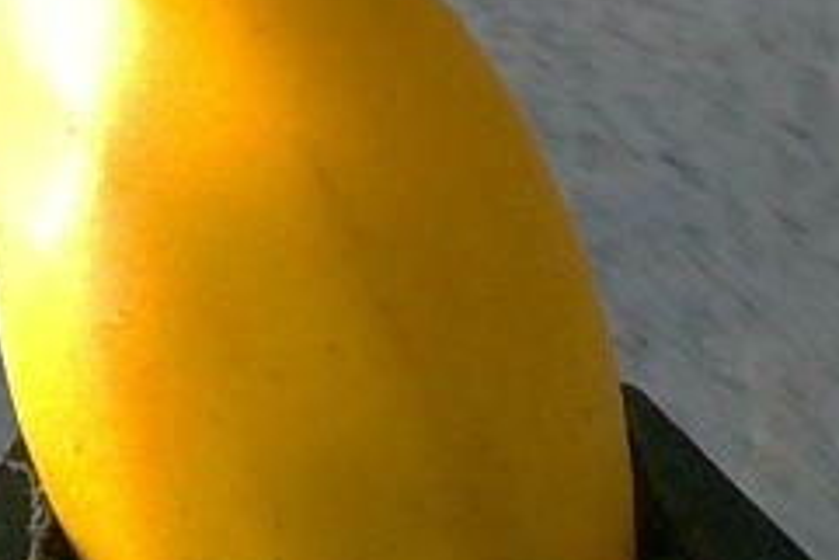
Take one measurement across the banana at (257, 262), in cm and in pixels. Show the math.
True size ≈ 3.6 cm
Edge pixels: (1, 332), (552, 182)
Size in the image = sqrt((552 - 1)^2 + (332 - 182)^2) = 571 px
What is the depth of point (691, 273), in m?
0.283
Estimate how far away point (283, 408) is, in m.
0.075
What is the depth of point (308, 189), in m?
0.077
